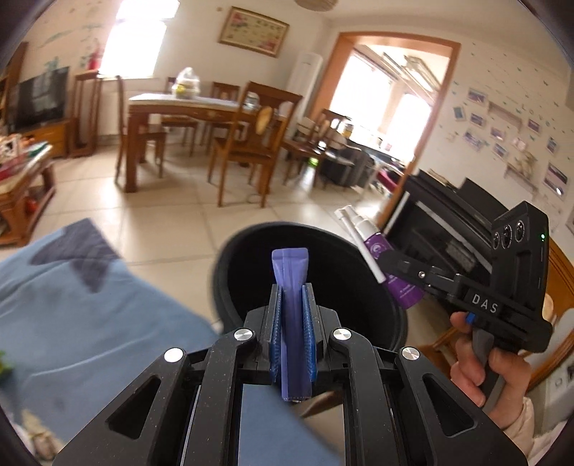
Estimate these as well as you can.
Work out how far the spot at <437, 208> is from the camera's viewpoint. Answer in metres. The depth is 1.31 meters.
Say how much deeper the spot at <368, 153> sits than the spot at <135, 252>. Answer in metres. My estimate is 1.74 meters.
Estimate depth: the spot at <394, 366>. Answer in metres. Roughly 0.07 meters.
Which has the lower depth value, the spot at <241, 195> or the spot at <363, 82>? Looks like the spot at <241, 195>.
